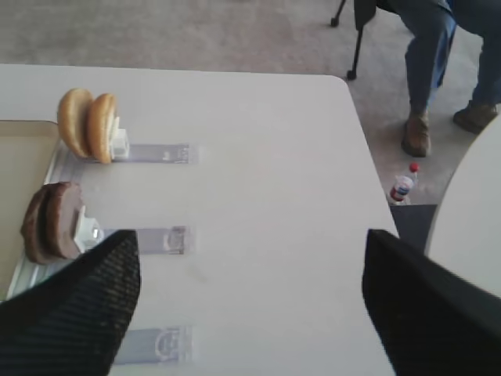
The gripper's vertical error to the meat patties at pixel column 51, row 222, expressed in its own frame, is 121mm down.
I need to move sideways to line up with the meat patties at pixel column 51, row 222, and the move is 205mm left.
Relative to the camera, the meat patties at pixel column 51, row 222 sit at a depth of 395mm.
